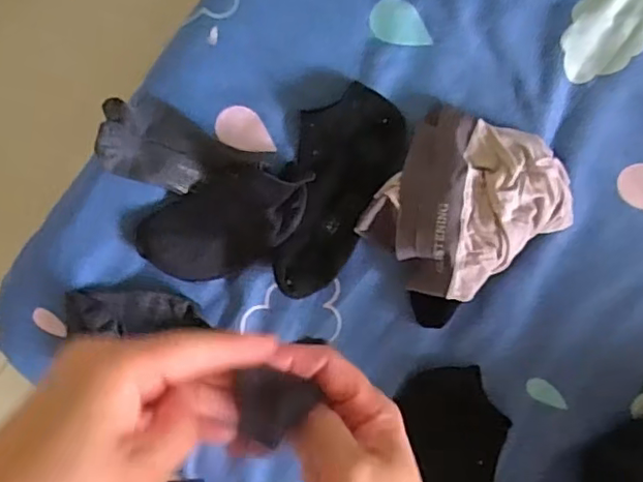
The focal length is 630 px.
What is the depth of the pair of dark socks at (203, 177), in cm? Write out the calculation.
Edges: (96, 137), (294, 230)
Real size ≈ 20.4 cm
Size in pixels = √((294 − 96)² + (230 − 137)²) = 219 px
Depth = focal length × real size / size in pixels = 630 × 20.4 / 219 = 58.7 cm
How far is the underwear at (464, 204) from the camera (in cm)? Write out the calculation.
Edges: (407, 290), (557, 157)
Real size ≈ 18.1 cm
Size in pixels = √((557 − 407)² + (290 − 157)²) = 200 px
Depth = focal length × real size / size in pixels = 630 × 18.1 / 200 = 57.0 cm
